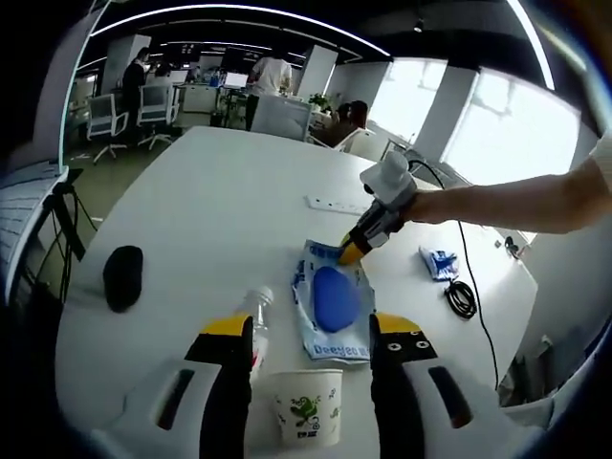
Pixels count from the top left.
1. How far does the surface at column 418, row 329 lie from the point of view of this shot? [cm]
~8.3 cm.
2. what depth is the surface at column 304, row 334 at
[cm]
~22.4 cm.
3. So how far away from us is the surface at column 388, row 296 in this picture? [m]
~0.325 m.
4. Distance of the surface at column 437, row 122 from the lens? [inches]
~91.6 in.
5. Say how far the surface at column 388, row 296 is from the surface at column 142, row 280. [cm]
~39.3 cm.
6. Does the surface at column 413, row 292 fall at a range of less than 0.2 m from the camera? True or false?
False.
